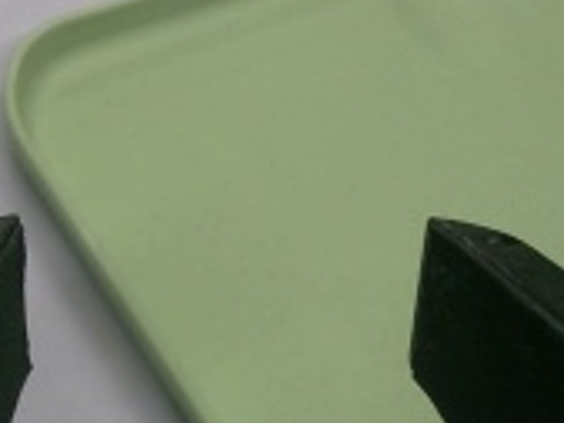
depth reading for the point at x=45, y=18 ... 217 mm.
Euclidean distance the point at x=138, y=228 to the point at x=45, y=18 ... 79 mm.
camera range to the point at x=111, y=234 ... 184 mm.
